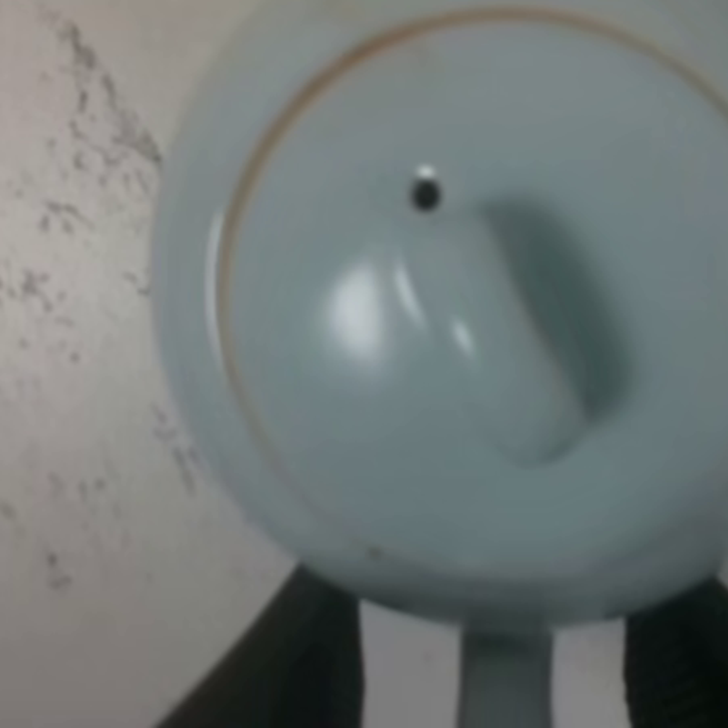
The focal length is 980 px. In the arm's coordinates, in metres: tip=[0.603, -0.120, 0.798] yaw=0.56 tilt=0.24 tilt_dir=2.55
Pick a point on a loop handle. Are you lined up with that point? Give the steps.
Loop handle: at (507, 688)
Where the gripper would land: (469, 588)
Offset right in the picture ≈ 0.005 m
Offset up in the picture ≈ -0.002 m
Picture right, in the arm's axes = (cos(yaw), sin(yaw)) = (cos(0.56), sin(0.56)) = (0.847, 0.531)
Picture up, in the arm's axes = (-sin(yaw), cos(yaw)) = (-0.531, 0.847)
Move = offset right · picture right + offset up · picture up = 0.005 · (0.847, 0.531) + (-0.002) · (-0.531, 0.847) = (0.005, 0.001) m
Goal = tip + move = (0.603, -0.120) + (0.005, 0.001) = (0.608, -0.119) m
Length of the move = √(0.005² + 0.001²) = 0.005 m
Lined up (within 0.02 m)? 0.005 < 0.02, so yes
